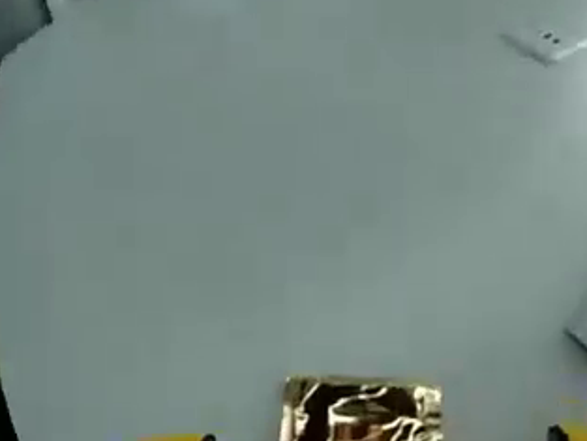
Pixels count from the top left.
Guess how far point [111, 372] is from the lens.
16.9 cm
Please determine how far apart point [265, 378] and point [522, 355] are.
10.9 cm
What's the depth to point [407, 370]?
14.6 cm
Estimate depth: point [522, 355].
13.9 cm
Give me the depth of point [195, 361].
16.5 cm
